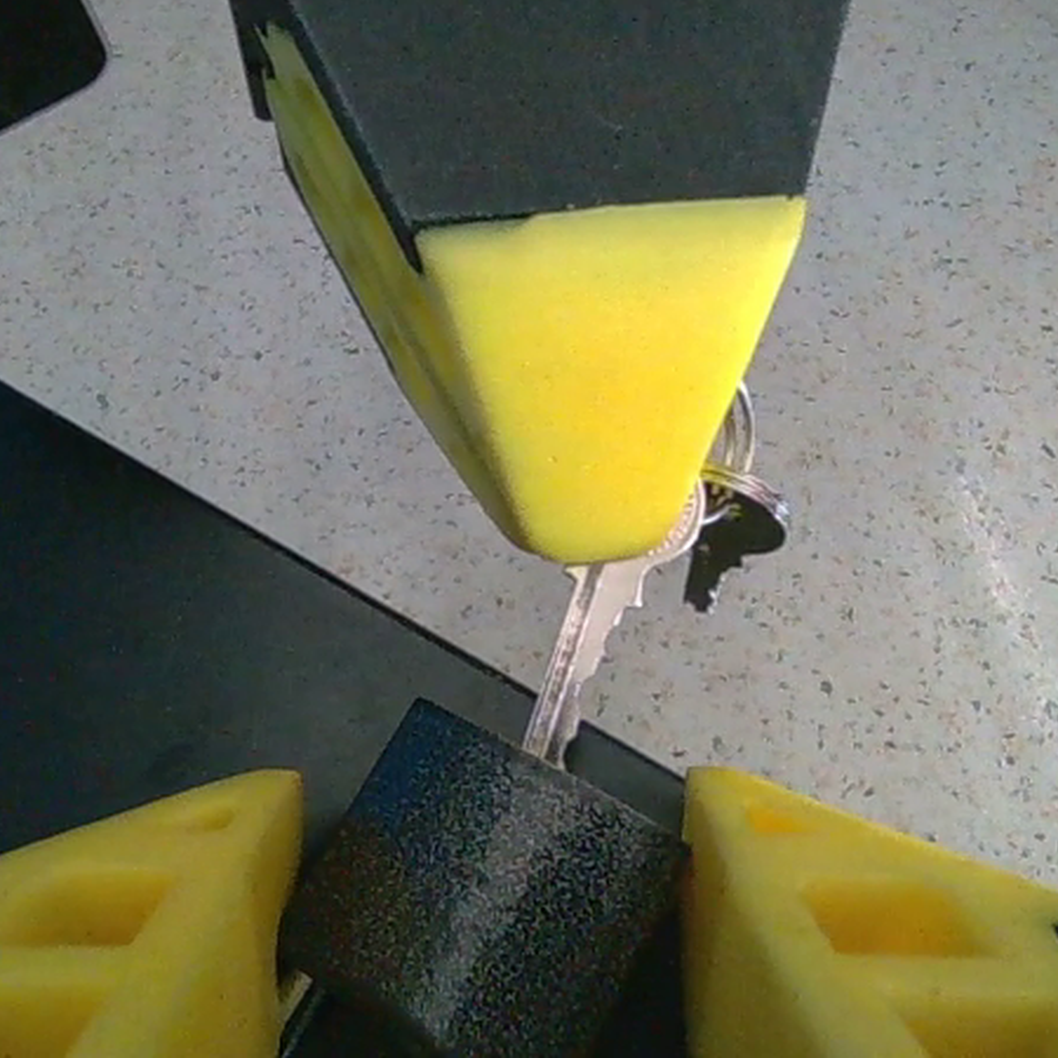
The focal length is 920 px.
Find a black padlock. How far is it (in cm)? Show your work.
Pixel: (478, 899)
Edge pixels: (336, 822), (620, 988)
Size in pixels = √((620 − 336)² + (988 − 822)²) = 329 px
Physical size ≈ 2.9 cm
Depth = focal length × physical size ÷ size in pixels = 920 × 2.9 ÷ 329 = 8.1 cm
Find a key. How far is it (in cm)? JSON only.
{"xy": [579, 647], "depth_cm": 9.8}
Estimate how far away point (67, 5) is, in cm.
11.5
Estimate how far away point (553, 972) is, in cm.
7.9
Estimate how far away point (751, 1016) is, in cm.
6.4
